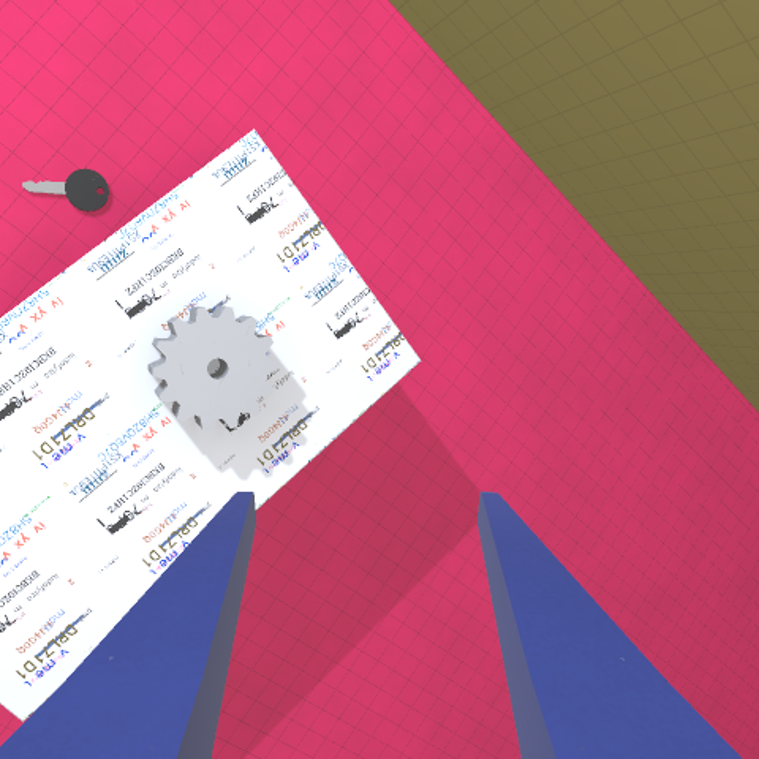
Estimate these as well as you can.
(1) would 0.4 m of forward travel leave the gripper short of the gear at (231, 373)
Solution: no
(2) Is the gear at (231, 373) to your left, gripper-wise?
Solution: yes
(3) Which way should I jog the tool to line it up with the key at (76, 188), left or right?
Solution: left
